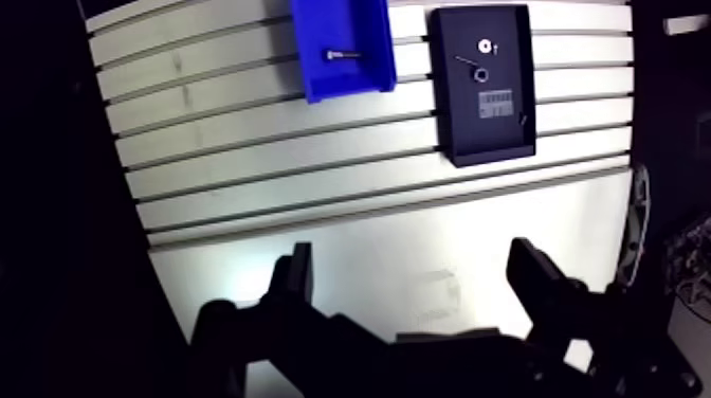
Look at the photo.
1. What's the 3D distance the washer at (487,44) to the nut at (481,75) in cm? Digits only.
4.2
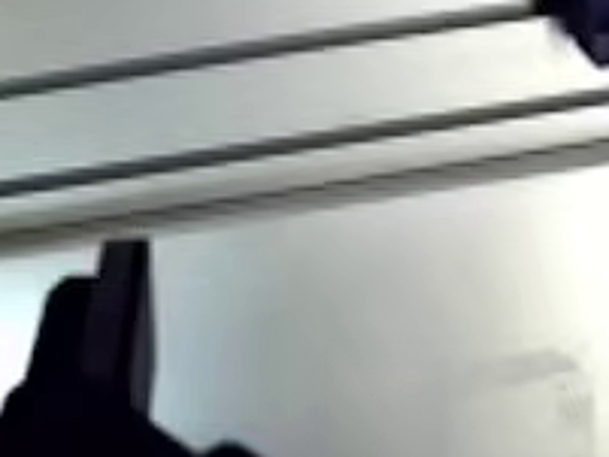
2. What's the 3D distance the spot at (531,279) to the spot at (53,113) in cm? Digits only.
25.1
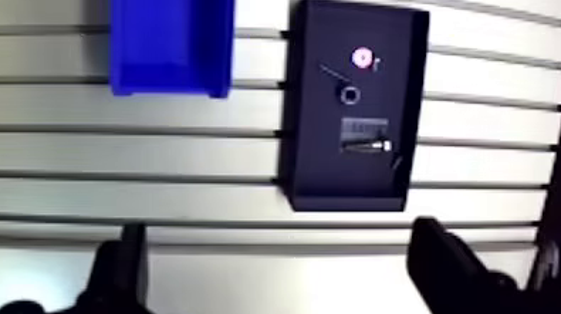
3. What's the 3D distance the open rectangular blue plastic bin at (172,80) to the slotted aluminium table at (12,154) in cm? Digits only.
18.5
